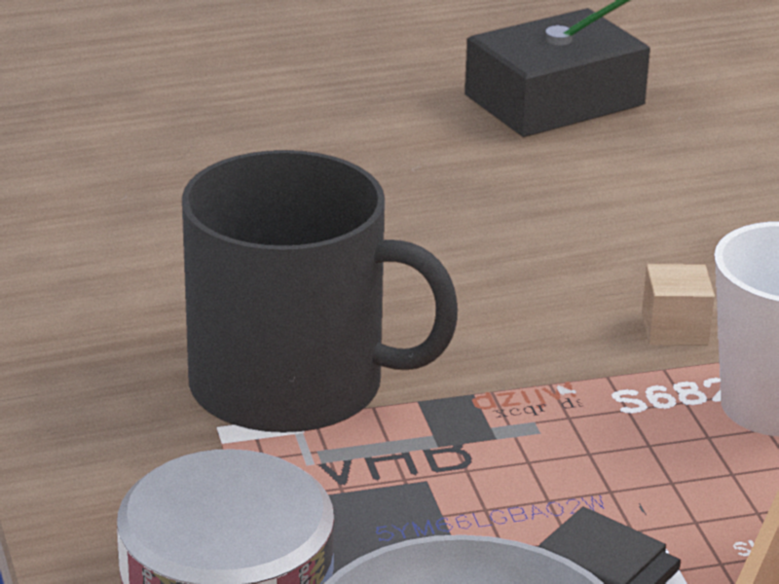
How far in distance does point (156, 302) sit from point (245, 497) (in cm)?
21.3

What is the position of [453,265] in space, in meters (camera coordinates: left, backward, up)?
(-0.032, -1.050, 0.014)

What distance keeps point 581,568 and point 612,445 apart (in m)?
0.130

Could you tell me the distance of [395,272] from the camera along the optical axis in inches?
41.07

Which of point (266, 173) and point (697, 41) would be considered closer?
point (266, 173)

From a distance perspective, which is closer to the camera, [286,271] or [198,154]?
[286,271]

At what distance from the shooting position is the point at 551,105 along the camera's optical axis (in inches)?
45.74

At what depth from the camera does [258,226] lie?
962mm

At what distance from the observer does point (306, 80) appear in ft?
4.020

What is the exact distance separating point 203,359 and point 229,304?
40 mm

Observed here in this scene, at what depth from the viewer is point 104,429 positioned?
3.031 ft

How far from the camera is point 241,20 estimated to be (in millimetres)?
1294

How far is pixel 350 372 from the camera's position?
91.9cm

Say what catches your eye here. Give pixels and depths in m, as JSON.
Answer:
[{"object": "cube", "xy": [678, 305], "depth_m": 0.979}]

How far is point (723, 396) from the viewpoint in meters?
0.938

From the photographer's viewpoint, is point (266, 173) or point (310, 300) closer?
point (310, 300)

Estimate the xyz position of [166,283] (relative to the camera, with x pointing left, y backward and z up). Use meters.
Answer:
(0.110, -1.029, 0.004)

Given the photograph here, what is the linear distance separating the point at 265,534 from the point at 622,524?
0.151 meters
